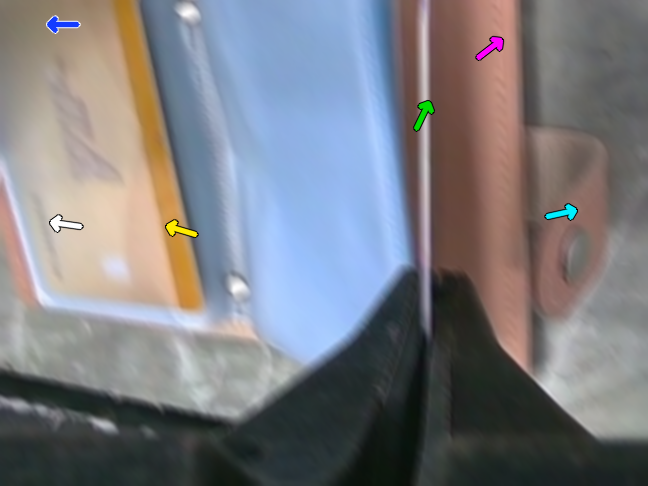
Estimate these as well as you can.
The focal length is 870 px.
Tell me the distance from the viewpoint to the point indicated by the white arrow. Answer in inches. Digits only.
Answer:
9.7
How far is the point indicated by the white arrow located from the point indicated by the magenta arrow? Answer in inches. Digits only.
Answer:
5.4
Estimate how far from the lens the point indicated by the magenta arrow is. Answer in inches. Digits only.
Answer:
6.6
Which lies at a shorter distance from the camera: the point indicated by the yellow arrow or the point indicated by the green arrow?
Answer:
point indicated by the green arrow
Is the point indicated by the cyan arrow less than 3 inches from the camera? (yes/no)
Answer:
No
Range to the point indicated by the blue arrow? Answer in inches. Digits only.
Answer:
8.5
